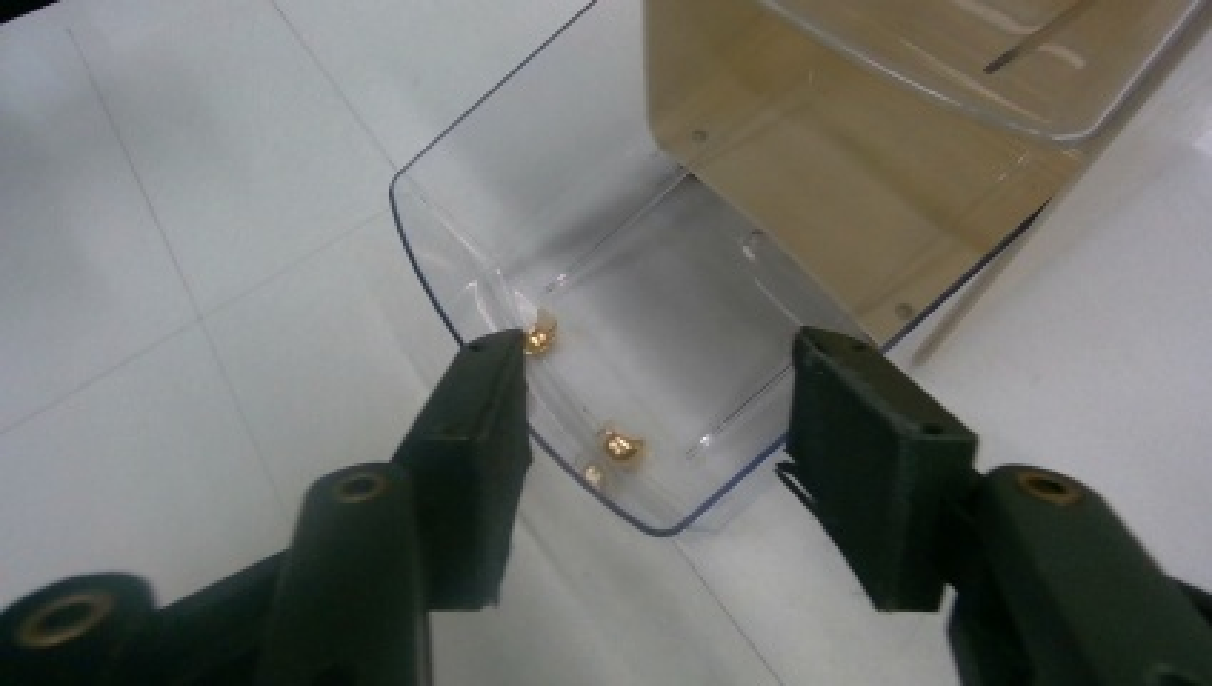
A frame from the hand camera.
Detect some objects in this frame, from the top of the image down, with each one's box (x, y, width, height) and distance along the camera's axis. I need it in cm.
gold metal bell: [523, 309, 34, 48], 20.9 cm
gold metal bell: [600, 426, 46, 40], 18.8 cm

